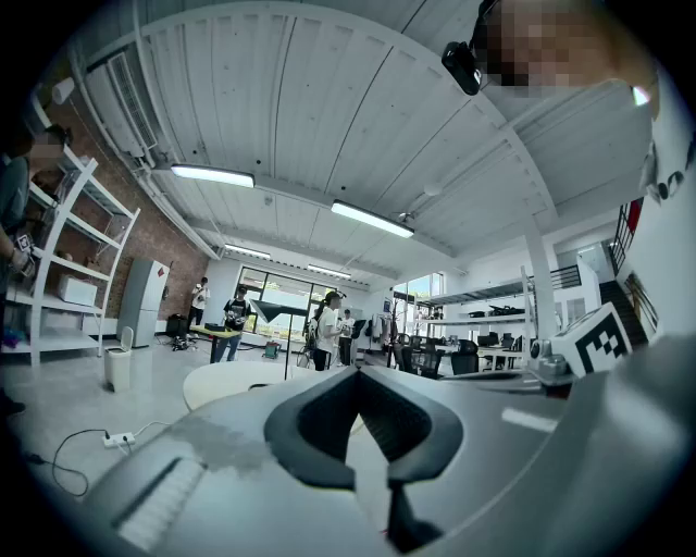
Of the spot at pixel (487, 245) and the spot at pixel (240, 218), the one nearer the lens is the spot at pixel (487, 245).
The depth at the spot at pixel (215, 285) is 4.03 m.
The straight-line distance between the spot at pixel (459, 236) and the spot at pixel (215, 285) is 6.05 m.
The spot at pixel (489, 231) appears at a camera distance of 2.02 m.
The spot at pixel (294, 210) has a depth from the camera of 2.39 m.
In camera coordinates, the spot at pixel (459, 236) has a depth of 2.33 m.
From the lens, the spot at pixel (378, 316) is about 5.45 m away.
The distance of the spot at pixel (294, 210) from the spot at pixel (240, 218) is about 1.25 m.
